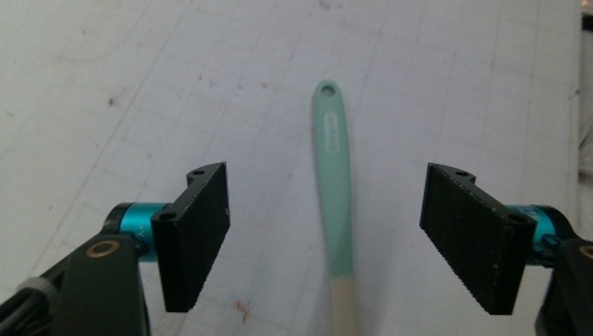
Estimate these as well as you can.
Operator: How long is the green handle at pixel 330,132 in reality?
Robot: ~10.5cm
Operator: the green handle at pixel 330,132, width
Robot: ~1.6cm
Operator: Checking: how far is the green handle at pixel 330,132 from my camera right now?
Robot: ~16.3cm
